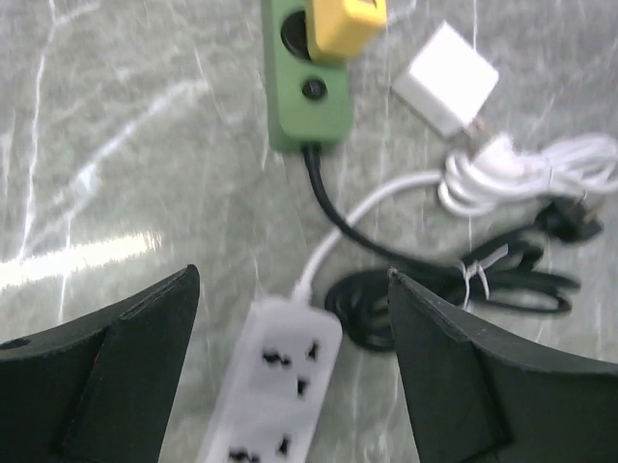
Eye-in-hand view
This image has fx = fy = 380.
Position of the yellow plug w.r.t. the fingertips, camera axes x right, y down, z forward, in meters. (0.024, -0.126, 0.039)
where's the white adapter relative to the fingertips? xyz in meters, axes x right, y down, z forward (0.101, -0.124, 0.105)
